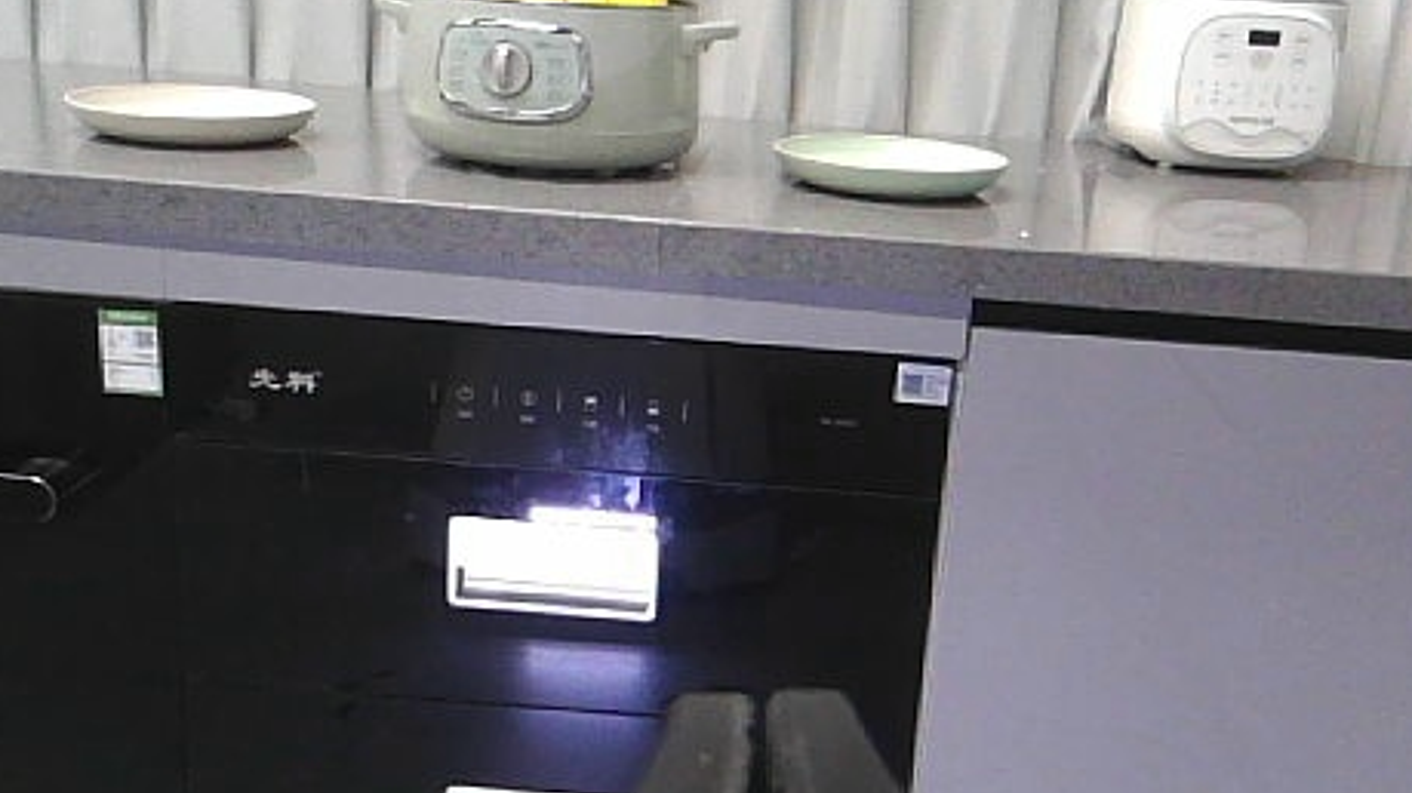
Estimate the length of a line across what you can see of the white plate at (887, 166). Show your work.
True size ≈ 18.3 cm
Edges: (778, 159), (1002, 174)
Apparent size = √((1002 - 778)² + (174 - 159)²) = 225 px
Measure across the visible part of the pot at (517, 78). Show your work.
True size ≈ 24.1 cm
Edges: (400, 71), (697, 90)
Apparent size = √((697 - 400)² + (90 - 71)²) = 298 px
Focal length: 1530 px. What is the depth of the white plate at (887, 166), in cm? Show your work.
Depth = focal length · true size / apparent size = 1530 · 18.3 / 225 = 124.4 cm
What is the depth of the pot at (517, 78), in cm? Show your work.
Depth = focal length · true size / apparent size = 1530 · 24.1 / 298 = 123.7 cm
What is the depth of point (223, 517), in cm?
119.7
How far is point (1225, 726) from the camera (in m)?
1.206
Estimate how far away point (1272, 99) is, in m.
1.489
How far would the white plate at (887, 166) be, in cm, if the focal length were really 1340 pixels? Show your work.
Depth = focal length · true size / apparent size = 1340 · 18.3 / 225 = 109.0 cm
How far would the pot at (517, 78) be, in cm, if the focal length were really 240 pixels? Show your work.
Depth = focal length · true size / apparent size = 240 · 24.1 / 298 = 19.4 cm
